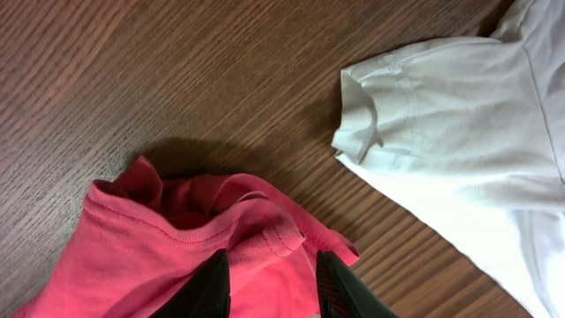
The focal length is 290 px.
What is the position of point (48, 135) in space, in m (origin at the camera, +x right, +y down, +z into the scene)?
(-0.124, -0.012, 0.152)

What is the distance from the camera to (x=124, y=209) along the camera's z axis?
128mm

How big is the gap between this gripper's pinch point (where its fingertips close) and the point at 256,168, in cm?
7.2

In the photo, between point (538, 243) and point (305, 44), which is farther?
point (538, 243)

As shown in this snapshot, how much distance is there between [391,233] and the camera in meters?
0.172

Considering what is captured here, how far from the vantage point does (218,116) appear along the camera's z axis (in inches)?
5.93

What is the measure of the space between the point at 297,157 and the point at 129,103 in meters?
0.093

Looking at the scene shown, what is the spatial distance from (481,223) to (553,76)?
8.6 cm

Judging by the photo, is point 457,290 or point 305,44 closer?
point 305,44

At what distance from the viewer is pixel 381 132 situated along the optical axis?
0.132 metres

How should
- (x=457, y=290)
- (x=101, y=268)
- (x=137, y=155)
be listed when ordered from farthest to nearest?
(x=457, y=290), (x=137, y=155), (x=101, y=268)

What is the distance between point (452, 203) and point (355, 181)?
57 mm

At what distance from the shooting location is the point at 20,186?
0.159 metres

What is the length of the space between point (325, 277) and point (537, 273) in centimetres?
18.2

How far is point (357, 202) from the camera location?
0.166m

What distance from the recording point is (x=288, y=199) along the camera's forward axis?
0.159 metres

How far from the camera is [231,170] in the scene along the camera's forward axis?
6.25 inches

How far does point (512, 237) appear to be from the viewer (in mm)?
172

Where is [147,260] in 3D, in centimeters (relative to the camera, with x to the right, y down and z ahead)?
(-6.2, 4.8, 13.5)

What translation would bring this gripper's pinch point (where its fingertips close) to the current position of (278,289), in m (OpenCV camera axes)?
(-0.001, 0.044, 0.076)

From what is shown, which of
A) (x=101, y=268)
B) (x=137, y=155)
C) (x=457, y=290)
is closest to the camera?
(x=101, y=268)

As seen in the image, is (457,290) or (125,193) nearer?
(125,193)

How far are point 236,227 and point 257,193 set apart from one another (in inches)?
0.74

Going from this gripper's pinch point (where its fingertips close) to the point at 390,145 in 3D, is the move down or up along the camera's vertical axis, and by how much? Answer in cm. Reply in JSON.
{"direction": "up", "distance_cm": 4.1}

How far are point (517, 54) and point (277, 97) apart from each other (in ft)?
0.393

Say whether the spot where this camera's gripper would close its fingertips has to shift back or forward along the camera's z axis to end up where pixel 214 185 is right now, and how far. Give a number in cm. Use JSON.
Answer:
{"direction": "forward", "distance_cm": 4.7}

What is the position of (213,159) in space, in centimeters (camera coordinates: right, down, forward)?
(-3.6, 0.1, 15.7)
